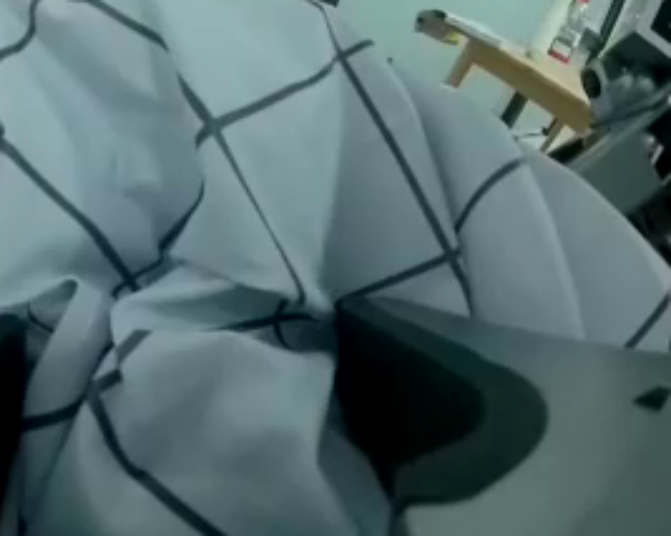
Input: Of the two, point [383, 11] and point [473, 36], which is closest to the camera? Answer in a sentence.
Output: Point [473, 36] is closer.
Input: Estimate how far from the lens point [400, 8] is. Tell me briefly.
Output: Maybe 1.26 m.
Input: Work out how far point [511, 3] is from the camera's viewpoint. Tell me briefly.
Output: About 1.60 m.
